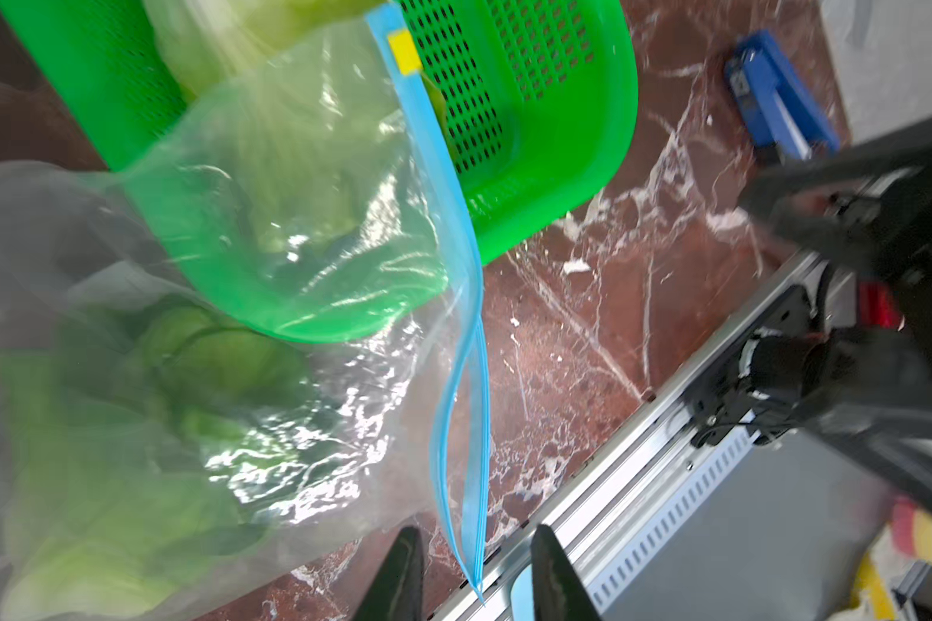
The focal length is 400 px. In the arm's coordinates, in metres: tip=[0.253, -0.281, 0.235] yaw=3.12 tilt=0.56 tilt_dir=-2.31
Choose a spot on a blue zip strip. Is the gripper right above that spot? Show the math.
Blue zip strip: at (386, 20)
Spot straight below the gripper: (369, 376)
Gap right in the image ≈ -0.007 m (as if seen from straight overhead; perspective puts the point's pixel right of the landing spot)
Gap up in the image ≈ 0.160 m
Image right, in the arm's axes = (cos(yaw), sin(yaw)) = (cos(3.12), sin(3.12)) = (-1.000, 0.022)
Image up, in the arm's axes = (-sin(yaw), cos(yaw)) = (-0.022, -1.000)
Move = gap right * image right + gap up * image up = -0.007 * (-1.000, 0.022) + 0.160 * (-0.022, -1.000) = (0.003, -0.160) m
Target = tip + move = (0.253, -0.281) + (0.003, -0.160) = (0.256, -0.441) m
Length of the move = sqrt(0.003^2 + (-0.160)^2) = 0.160 m
Lined up (within 0.02 m)? 0.160 >= 0.02, so no
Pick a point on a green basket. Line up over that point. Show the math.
Green basket: at (525, 45)
Spot straight below the gripper: (369, 376)
Gap right in the image ≈ 0.103 m
Gap up in the image ≈ 0.221 m
Image right, in the arm's axes = (cos(yaw), sin(yaw)) = (cos(3.12), sin(3.12)) = (-1.000, 0.022)
Image up, in the arm's axes = (-sin(yaw), cos(yaw)) = (-0.022, -1.000)
Move = gap right * image right + gap up * image up = 0.103 * (-1.000, 0.022) + 0.221 * (-0.022, -1.000) = (-0.108, -0.219) m
Target = tip + move = (0.253, -0.281) + (-0.108, -0.219) = (0.145, -0.500) m
Length of the move = sqrt((-0.108)^2 + (-0.219)^2) = 0.244 m
Already lined up (within 0.02 m)? 0.244 >= 0.02, so no
